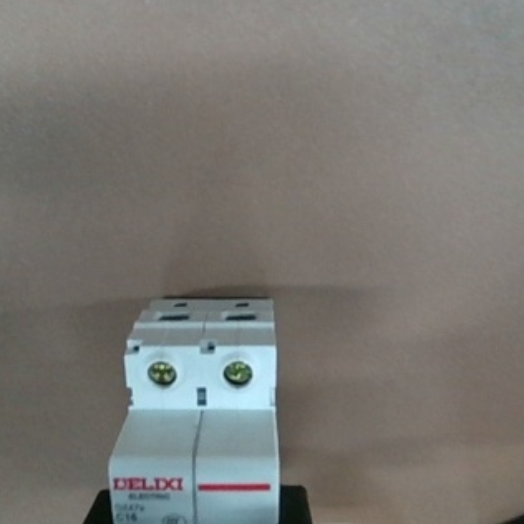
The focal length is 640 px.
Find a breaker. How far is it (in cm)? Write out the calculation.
Pixel: (196, 451)
Edges: (110, 476), (277, 476)
Apparent span = 277 - 110 = 167 px
True span ≈ 3.5 cm
Depth = focal length × true span / apparent span = 640 × 3.5 / 167 = 13.4 cm
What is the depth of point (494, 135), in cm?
17.0
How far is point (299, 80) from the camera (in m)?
0.17
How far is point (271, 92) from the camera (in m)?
0.17
